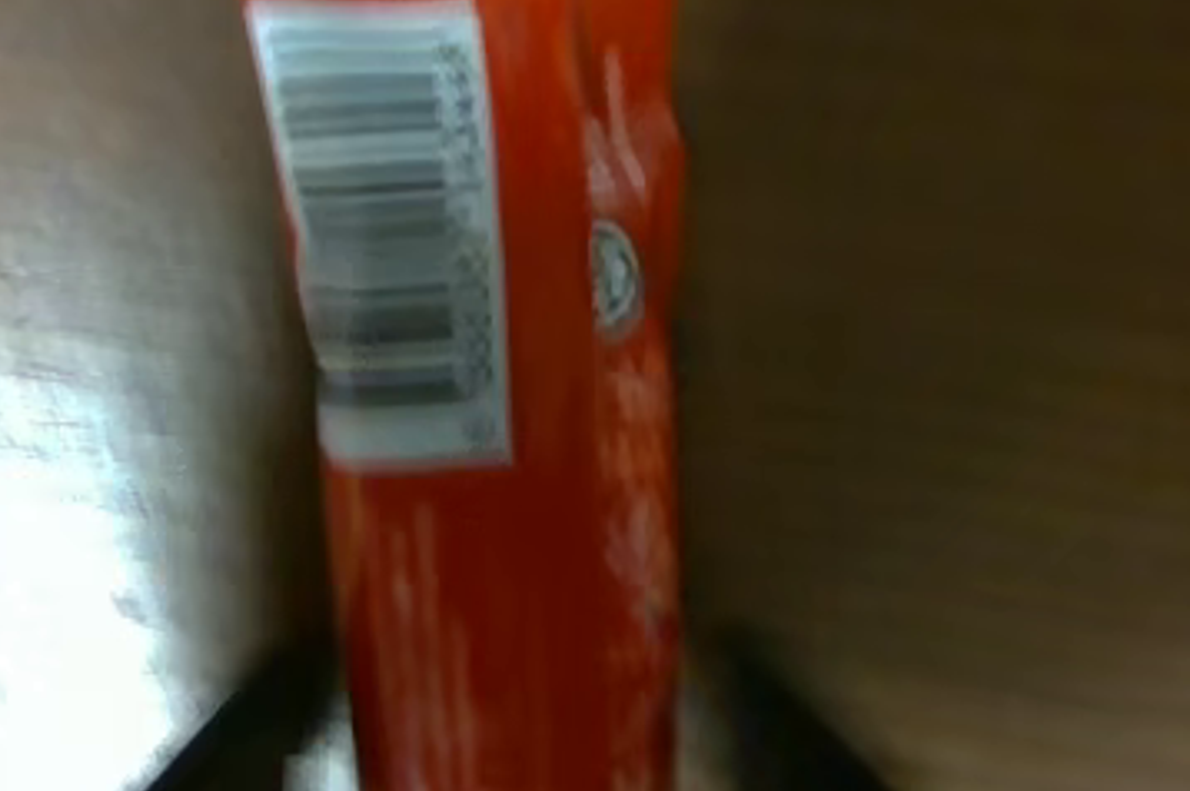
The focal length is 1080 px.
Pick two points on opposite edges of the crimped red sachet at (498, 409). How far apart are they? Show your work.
Actual size ~ 2.8 cm
Edge pixels: (319, 415), (668, 405)
Size in pixels = sqrt((668 - 319)**2 + (415 - 405)**2) = 349 px
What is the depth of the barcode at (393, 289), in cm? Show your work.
Actual size ~ 3.5 cm
Edge pixels: (363, 3), (412, 466)
Size in pixels = sqrt((412 - 363)**2 + (466 - 3)**2) = 466 px
Depth = focal length * actual size / size in pixels = 1080 * 3.5 / 466 = 8.1 cm
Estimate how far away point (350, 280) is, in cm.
8.2
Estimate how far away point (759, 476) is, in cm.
9.6
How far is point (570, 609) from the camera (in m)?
0.09
